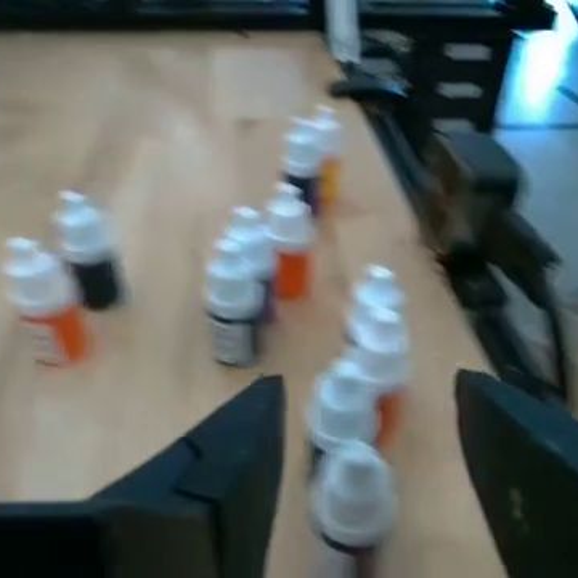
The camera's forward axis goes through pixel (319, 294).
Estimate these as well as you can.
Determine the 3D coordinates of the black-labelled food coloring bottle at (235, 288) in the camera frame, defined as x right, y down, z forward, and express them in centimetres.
-3.0, -0.3, 18.9

